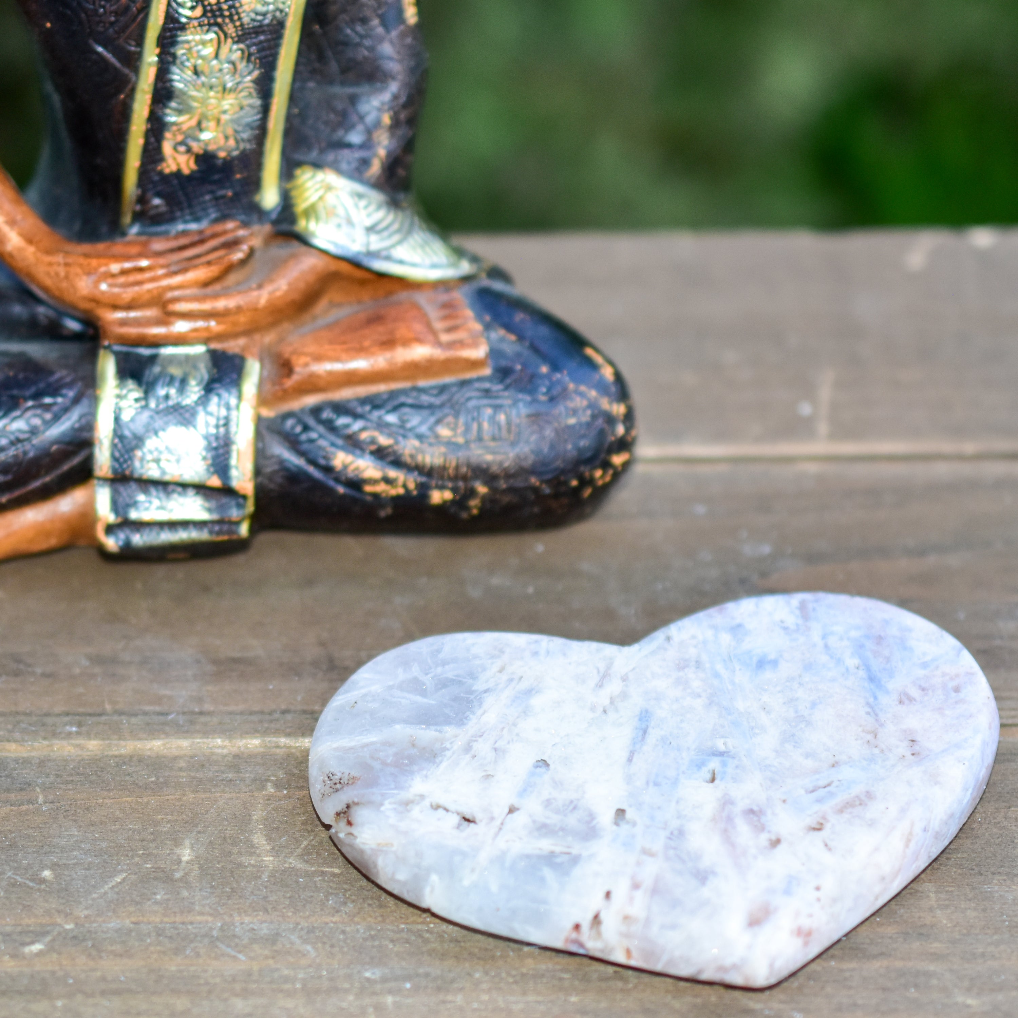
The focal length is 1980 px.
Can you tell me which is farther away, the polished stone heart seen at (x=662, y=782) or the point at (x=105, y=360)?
point at (x=105, y=360)
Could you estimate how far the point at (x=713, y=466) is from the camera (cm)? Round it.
37
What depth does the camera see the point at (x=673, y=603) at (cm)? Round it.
33
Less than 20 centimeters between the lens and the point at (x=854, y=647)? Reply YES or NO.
NO.
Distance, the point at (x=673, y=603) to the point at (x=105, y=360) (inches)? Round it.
4
